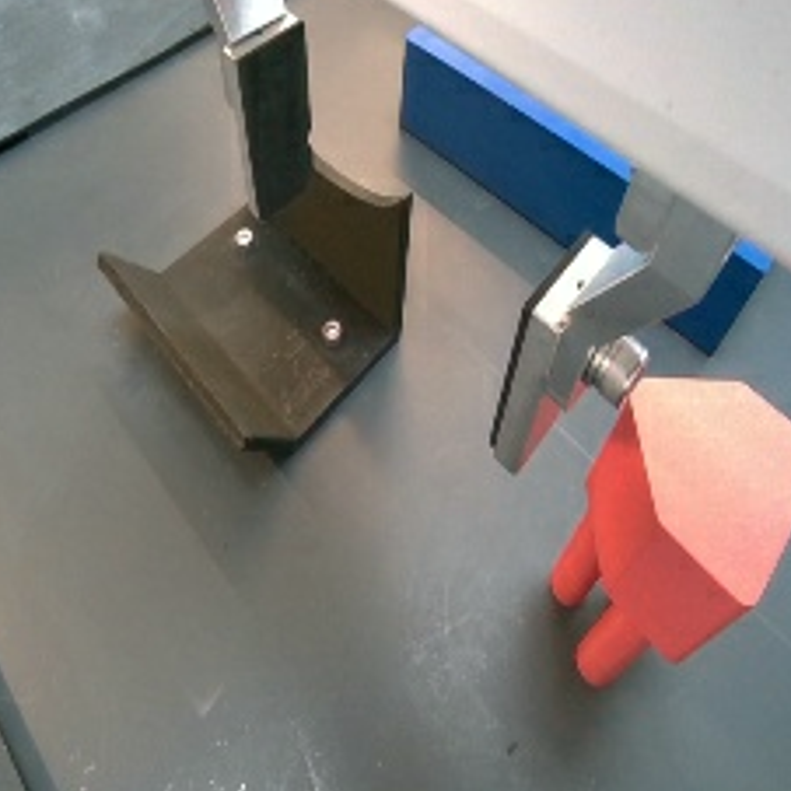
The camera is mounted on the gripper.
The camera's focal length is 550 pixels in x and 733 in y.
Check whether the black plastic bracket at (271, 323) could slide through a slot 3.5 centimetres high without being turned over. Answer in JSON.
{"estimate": false}
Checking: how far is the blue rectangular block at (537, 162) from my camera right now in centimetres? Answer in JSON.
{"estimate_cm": 32.1}
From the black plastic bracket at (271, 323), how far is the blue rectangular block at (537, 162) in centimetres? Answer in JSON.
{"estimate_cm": 17.1}
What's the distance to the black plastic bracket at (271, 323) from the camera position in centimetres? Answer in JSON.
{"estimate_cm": 29.8}
